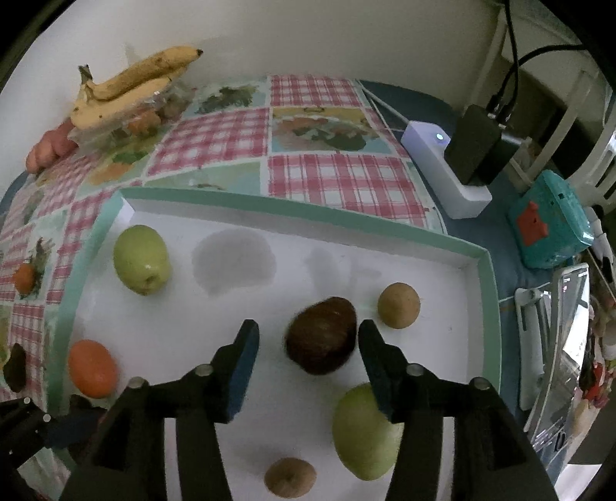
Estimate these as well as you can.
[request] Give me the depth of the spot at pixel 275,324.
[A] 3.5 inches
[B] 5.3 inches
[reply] B
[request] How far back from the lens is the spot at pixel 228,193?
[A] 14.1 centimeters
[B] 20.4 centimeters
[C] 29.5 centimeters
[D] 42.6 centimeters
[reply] A
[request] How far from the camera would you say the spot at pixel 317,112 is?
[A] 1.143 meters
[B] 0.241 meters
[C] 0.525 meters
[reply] B
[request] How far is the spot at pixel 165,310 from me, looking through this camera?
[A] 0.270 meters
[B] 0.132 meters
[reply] B
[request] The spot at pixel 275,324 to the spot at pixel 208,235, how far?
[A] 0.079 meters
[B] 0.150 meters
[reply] A
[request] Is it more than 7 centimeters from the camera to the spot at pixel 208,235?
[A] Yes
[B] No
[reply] A
